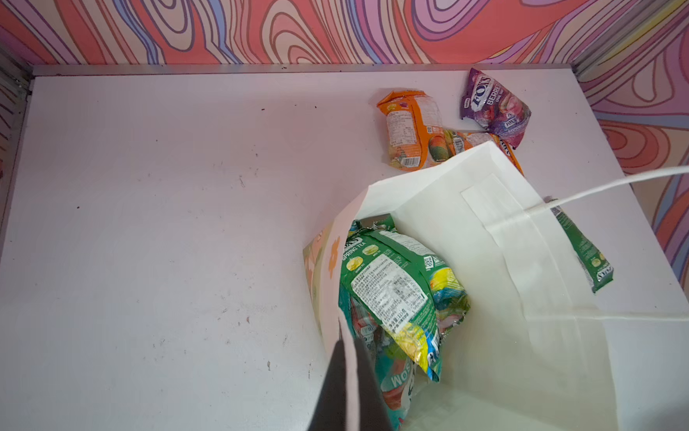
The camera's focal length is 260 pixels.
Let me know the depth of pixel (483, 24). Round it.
~53 cm.
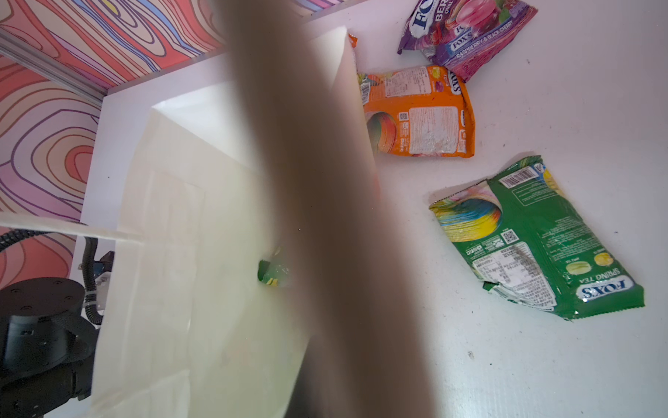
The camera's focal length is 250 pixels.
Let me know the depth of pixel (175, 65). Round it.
~58 cm.
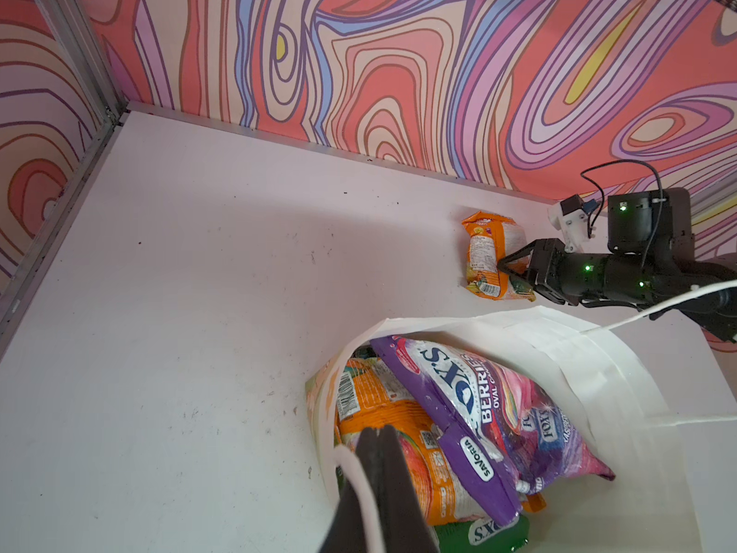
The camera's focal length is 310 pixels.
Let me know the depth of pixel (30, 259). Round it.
~40 cm.
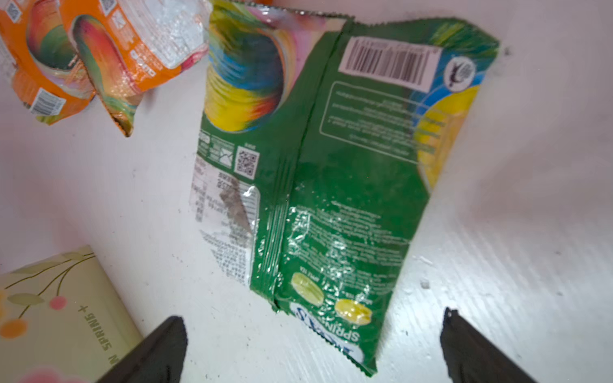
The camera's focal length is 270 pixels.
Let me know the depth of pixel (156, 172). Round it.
~23 cm.
